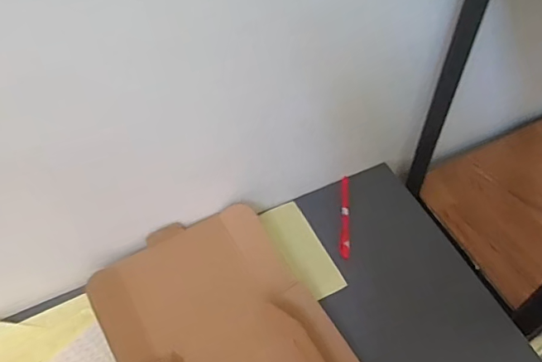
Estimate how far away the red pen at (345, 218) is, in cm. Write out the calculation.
Edges: (344, 177), (344, 259)
Physical size parallel to the image plane: about 12.2 cm
Size in the image = 259 - 177 = 82 px
Focal length: about 480 px
Distance from the camera = focal length * physical size / size in the image = 480 * 12.2 / 82 = 71.4 cm
